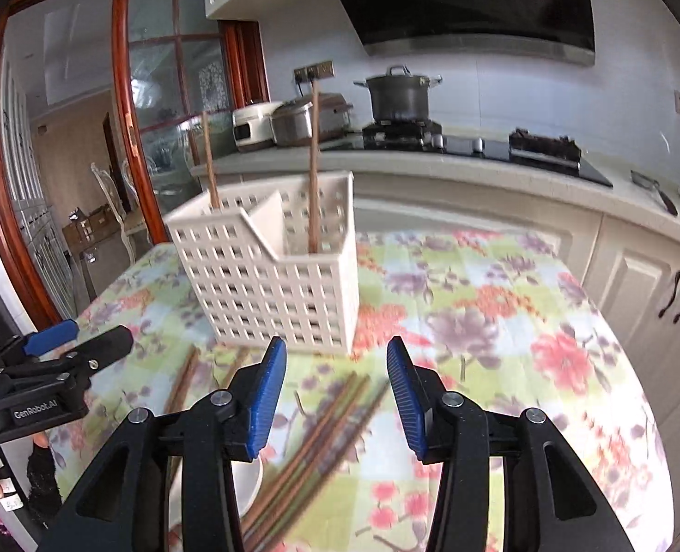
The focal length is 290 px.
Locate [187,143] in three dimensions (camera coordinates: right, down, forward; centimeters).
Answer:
(-82.0, -71.7, 125.8)

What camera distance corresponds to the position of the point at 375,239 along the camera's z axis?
18.18 inches

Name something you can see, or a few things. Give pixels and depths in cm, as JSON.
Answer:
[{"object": "cream slotted utensil holder", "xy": [278, 285], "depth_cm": 21.9}]

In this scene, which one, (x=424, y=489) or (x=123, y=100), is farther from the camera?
(x=123, y=100)

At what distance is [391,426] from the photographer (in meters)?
0.193

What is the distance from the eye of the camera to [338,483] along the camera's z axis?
0.157m

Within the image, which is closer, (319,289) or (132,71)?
(319,289)

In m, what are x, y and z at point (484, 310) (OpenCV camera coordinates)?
(0.162, 0.038, 0.288)

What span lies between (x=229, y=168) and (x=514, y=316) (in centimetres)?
107.0

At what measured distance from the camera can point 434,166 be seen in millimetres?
557

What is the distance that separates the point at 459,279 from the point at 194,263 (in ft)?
0.994

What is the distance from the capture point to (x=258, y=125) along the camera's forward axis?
44.11 inches

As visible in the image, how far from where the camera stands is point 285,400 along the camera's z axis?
8.74 inches

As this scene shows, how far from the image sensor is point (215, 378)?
24.5 centimetres

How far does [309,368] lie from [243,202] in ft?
0.569

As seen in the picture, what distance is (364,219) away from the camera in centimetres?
77.2

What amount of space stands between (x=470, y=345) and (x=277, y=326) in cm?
18.3

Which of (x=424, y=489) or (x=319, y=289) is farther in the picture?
(x=319, y=289)
